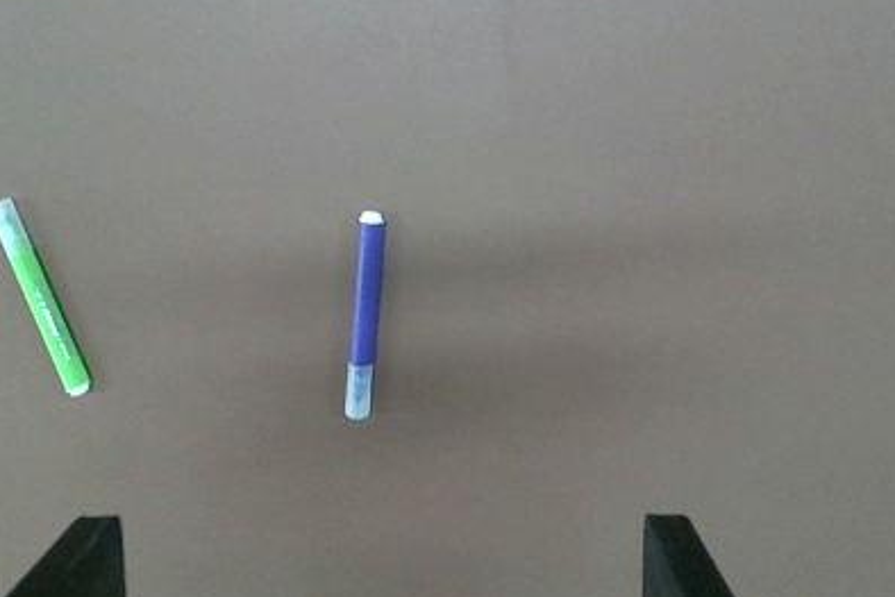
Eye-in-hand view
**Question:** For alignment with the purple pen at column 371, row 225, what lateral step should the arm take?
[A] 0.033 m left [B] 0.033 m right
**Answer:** A

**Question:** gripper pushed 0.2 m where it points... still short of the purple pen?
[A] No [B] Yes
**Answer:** B

